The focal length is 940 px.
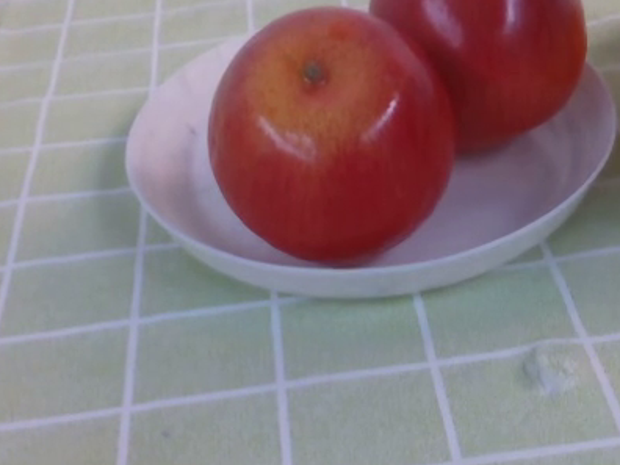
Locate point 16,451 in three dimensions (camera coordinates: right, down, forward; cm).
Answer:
(-8.8, 6.6, 28.7)

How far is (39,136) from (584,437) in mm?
275

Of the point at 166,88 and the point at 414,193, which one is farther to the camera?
the point at 166,88

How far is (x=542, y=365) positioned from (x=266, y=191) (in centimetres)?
9.9

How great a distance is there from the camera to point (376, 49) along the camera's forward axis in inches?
11.29

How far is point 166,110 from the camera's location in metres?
0.40

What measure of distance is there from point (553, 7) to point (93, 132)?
0.681 feet

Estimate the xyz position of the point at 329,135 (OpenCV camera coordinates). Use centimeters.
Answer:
(0.6, -2.8, 27.8)

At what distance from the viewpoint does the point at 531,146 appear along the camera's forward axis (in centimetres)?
36.9

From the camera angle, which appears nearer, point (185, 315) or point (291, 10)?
point (185, 315)

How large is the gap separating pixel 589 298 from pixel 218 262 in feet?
0.41

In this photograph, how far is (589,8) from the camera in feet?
1.50

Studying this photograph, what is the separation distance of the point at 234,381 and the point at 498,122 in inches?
5.16

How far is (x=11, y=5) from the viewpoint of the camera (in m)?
0.54

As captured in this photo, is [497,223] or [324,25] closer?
[324,25]

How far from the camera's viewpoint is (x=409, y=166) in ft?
0.94

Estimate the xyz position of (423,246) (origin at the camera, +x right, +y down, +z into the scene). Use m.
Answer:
(0.040, 0.005, 0.332)

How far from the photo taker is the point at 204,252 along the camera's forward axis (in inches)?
12.68

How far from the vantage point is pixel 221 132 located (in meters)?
0.29

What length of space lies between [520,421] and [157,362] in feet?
0.39

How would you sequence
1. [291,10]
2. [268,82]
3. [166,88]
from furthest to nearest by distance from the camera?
[291,10]
[166,88]
[268,82]

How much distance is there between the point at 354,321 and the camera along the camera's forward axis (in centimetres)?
31.1

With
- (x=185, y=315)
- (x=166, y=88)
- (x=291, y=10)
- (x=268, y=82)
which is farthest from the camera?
(x=291, y=10)
